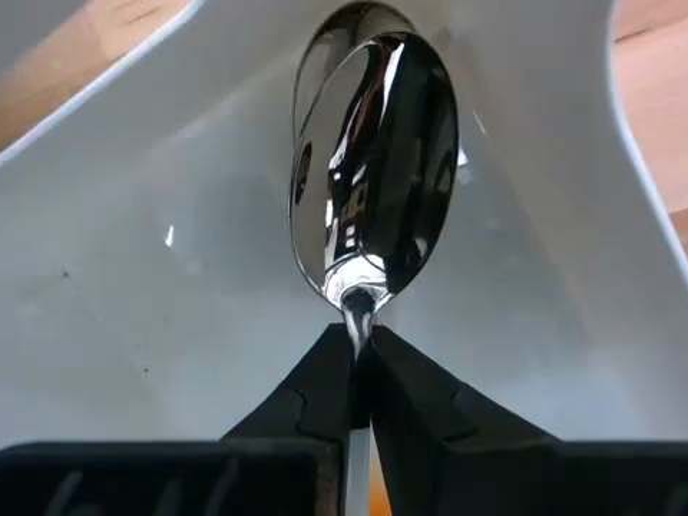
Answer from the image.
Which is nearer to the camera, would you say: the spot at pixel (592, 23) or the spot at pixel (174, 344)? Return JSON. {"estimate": "spot at pixel (592, 23)"}
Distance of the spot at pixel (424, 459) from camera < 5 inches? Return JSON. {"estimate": true}
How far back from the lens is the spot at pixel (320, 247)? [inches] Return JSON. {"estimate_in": 4.2}
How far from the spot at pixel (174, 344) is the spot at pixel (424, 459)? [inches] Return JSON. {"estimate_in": 4.0}
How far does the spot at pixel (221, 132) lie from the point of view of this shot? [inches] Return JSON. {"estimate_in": 4.9}
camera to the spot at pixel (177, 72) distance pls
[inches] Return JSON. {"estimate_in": 4.6}
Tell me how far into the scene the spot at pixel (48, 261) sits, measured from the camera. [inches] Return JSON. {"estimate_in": 5.3}
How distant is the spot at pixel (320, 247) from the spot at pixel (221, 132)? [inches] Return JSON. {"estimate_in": 1.8}
